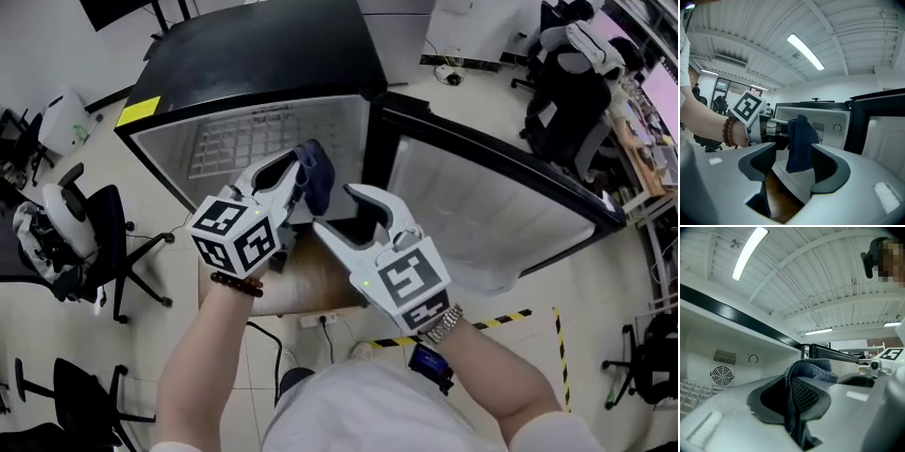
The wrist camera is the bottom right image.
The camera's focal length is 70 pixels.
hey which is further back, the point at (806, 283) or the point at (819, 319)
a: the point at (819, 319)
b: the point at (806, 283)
a
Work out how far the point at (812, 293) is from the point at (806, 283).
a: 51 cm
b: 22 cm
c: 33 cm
c
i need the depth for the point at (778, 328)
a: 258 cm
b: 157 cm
a
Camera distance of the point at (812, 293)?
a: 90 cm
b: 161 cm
b
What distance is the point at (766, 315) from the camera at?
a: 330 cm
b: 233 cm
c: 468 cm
b
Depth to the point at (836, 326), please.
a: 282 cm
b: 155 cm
a
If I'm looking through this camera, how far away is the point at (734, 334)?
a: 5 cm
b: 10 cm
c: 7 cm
b
